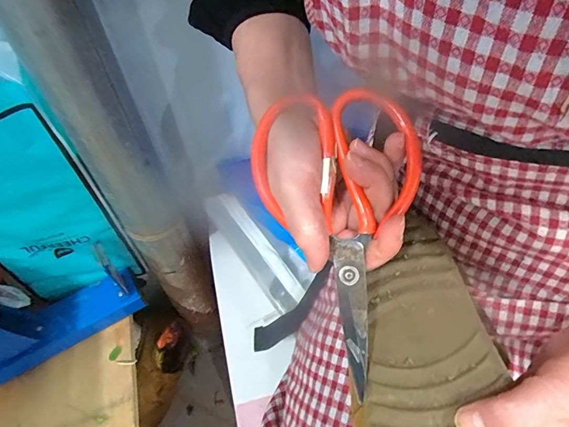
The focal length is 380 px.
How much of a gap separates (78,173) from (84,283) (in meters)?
0.199

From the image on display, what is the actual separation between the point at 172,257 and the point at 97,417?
0.214 meters

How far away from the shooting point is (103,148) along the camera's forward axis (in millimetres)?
388

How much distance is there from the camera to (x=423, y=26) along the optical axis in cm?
15.7

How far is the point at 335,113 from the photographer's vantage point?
9.35 inches

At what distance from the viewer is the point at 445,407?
0.206 meters

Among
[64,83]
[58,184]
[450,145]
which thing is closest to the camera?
[450,145]

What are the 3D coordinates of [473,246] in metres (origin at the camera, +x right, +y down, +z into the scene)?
(0.143, 0.025, 0.282)

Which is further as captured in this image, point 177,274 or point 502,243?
point 177,274

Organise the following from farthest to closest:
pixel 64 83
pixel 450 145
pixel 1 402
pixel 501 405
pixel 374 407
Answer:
pixel 1 402 → pixel 64 83 → pixel 450 145 → pixel 374 407 → pixel 501 405

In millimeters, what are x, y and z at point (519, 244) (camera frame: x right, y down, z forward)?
(159, 21, 251)

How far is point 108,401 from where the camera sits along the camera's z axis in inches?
19.06

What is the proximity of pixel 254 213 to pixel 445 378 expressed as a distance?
0.353 meters

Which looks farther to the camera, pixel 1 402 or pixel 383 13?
pixel 1 402

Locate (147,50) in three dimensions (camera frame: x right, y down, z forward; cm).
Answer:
(-15.1, -18.1, 42.7)

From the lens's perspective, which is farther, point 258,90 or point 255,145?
point 258,90

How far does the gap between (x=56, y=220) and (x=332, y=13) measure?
16.17 inches

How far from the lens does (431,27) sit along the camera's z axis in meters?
0.155

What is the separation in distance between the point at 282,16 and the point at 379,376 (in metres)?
0.251

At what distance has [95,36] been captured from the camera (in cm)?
32.9

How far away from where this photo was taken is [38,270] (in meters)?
0.516

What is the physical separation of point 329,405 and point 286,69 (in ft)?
0.821

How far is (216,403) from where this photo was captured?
786 mm
